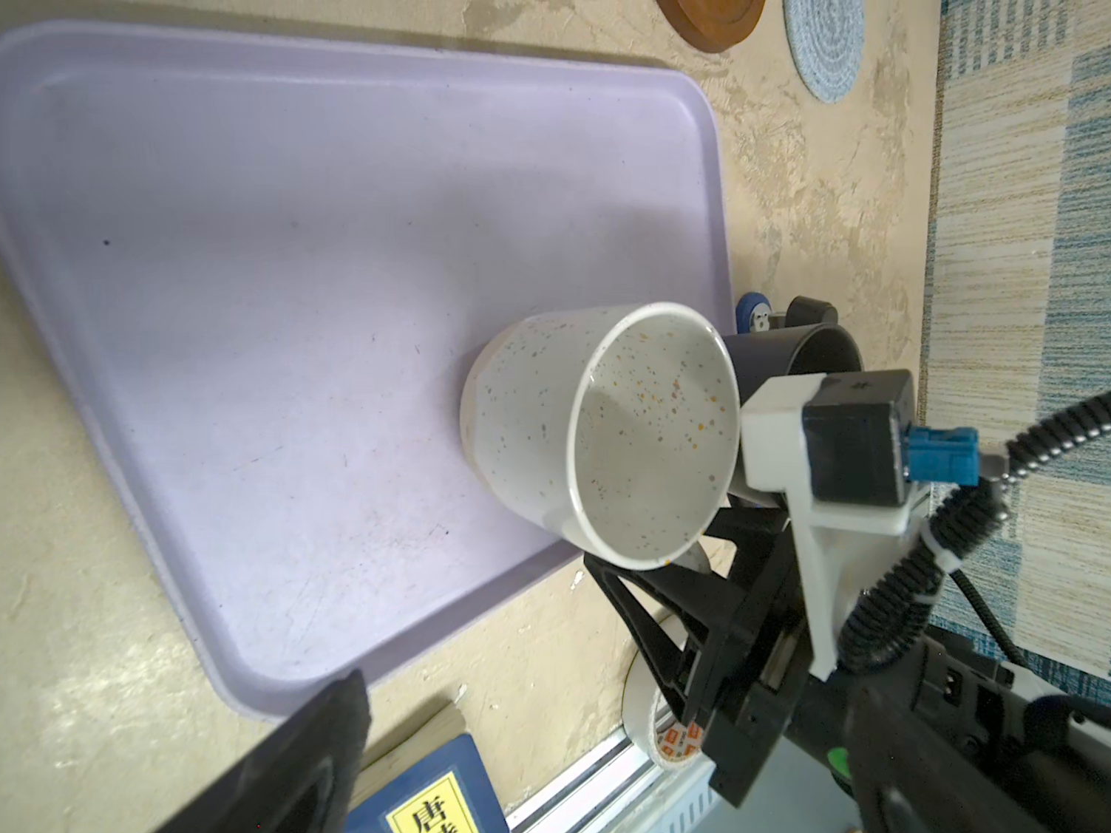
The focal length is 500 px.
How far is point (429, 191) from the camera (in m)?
0.207
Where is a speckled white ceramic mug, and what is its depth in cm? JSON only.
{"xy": [566, 451], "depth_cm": 15.7}
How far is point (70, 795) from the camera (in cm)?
16.2
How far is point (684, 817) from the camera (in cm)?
38.1
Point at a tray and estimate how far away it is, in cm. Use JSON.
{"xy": [275, 216], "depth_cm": 17.5}
